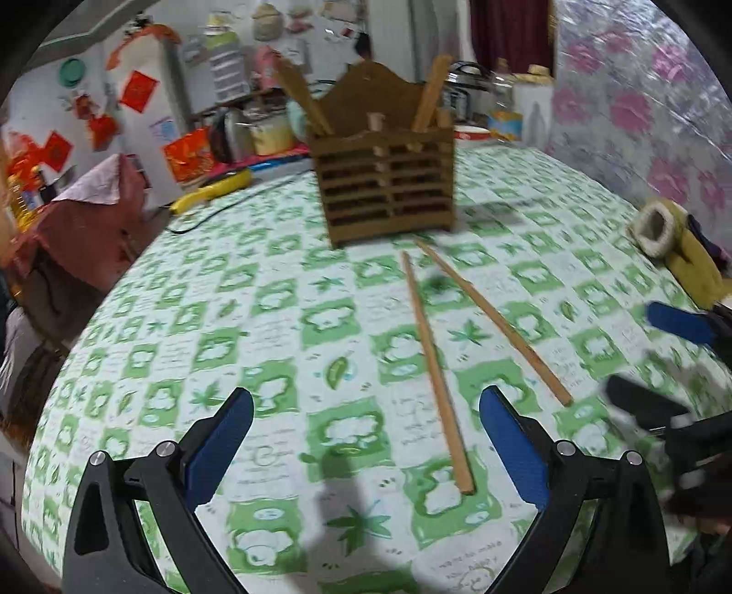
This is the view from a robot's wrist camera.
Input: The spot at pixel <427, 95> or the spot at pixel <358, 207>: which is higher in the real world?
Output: spot at pixel <427, 95>
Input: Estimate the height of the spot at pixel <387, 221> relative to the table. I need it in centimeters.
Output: 1.9
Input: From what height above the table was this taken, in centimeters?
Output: 14.6
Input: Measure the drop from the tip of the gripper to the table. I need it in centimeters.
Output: 3.2
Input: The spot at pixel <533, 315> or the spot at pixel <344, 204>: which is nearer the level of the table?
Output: spot at pixel <533, 315>
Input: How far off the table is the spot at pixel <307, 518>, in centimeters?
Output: 0.0
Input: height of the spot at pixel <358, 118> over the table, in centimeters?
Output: 12.6
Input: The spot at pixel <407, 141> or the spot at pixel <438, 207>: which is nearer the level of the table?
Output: spot at pixel <438, 207>
